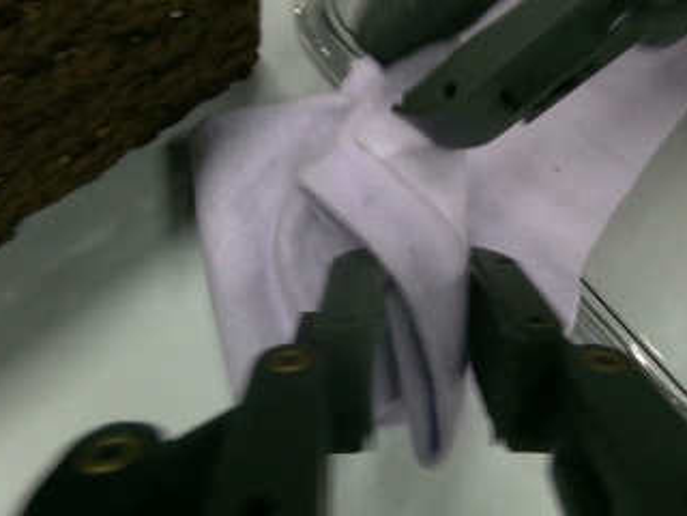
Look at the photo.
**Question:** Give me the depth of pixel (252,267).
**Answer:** 4.0 inches

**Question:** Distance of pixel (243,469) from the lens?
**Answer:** 2.0 inches

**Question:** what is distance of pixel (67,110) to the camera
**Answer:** 4.1 inches

